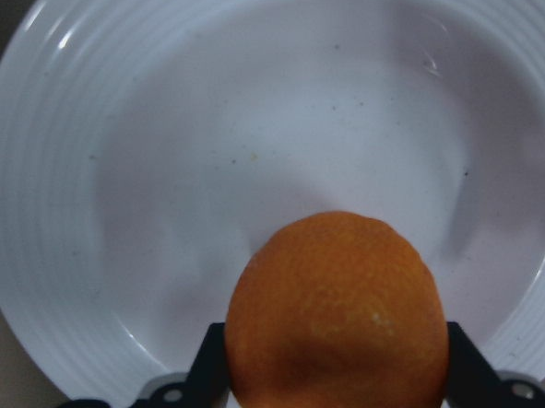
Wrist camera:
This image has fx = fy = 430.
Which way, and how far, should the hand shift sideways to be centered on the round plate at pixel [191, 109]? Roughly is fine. 5 centimetres to the left.
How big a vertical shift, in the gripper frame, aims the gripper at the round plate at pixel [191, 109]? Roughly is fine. 9 centimetres up.
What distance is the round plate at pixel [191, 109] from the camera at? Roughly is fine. 15 centimetres.
